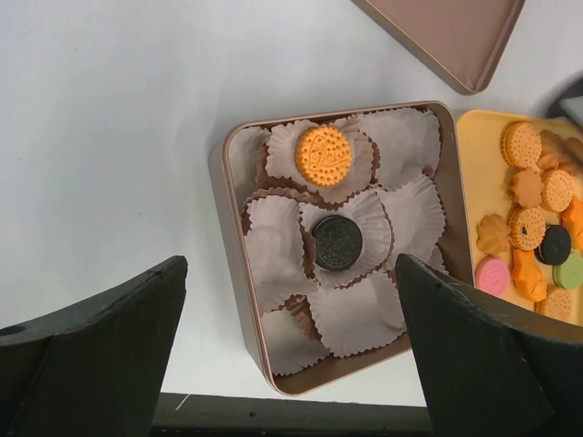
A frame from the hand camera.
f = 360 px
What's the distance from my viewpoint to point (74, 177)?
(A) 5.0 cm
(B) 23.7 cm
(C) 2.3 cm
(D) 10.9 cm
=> B
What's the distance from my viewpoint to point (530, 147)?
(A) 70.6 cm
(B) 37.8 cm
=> B
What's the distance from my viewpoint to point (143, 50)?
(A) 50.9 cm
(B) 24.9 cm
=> B
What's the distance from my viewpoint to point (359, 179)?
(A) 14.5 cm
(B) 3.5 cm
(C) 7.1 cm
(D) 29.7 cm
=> D
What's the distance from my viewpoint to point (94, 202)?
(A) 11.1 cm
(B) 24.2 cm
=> B
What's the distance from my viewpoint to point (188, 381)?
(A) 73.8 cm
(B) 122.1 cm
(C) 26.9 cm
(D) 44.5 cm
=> C
